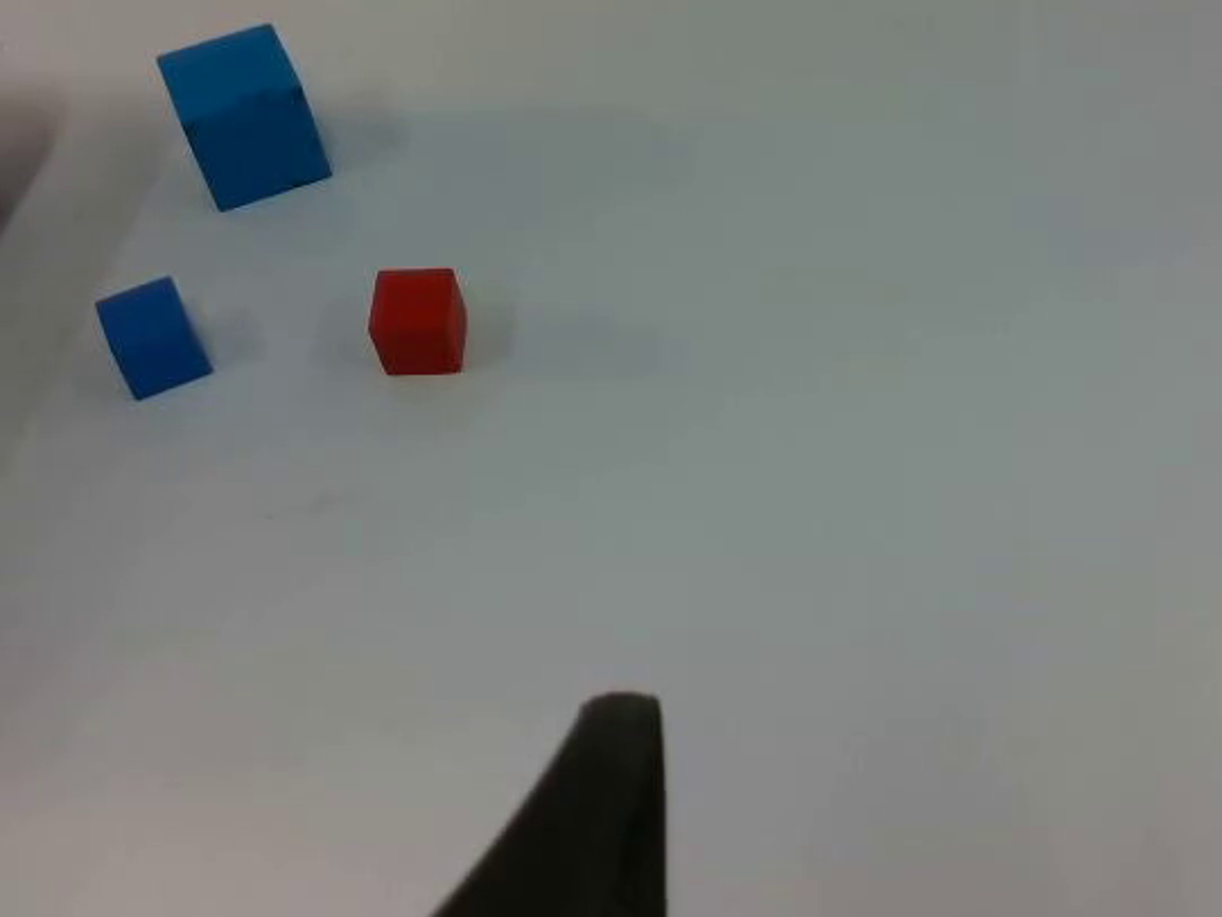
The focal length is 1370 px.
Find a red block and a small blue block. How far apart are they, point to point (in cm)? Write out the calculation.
Red block: pixel (416, 321), depth ≈ 50.7 cm
Small blue block: pixel (152, 335), depth ≈ 50.6 cm
Difference in the image plane ≈ 9.6 cm
Depth difference = 50.7 - 50.6 = 0.1 cm
Total distance = √(difference in the image plane² + depth difference²) = √(9.6² + 0.1²) = 9.6 cm
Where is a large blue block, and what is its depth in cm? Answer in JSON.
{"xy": [242, 114], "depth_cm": 56.1}
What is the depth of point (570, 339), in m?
0.533
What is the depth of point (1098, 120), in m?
0.606
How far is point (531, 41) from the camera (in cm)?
66.2
